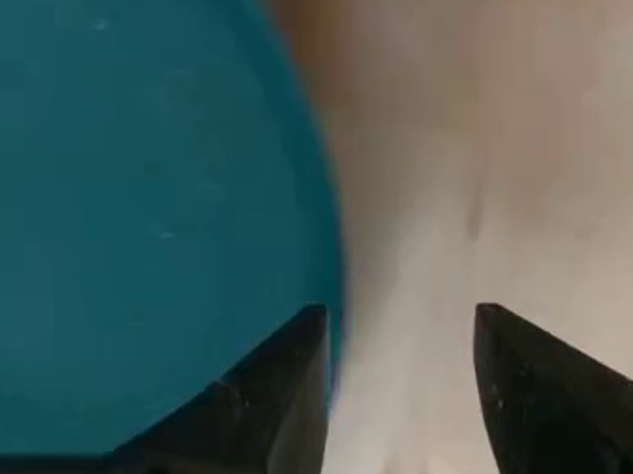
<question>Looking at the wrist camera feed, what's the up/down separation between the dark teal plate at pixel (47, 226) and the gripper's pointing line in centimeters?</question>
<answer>0.6 cm up</answer>
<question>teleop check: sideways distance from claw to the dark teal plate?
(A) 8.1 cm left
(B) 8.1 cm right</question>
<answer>A</answer>
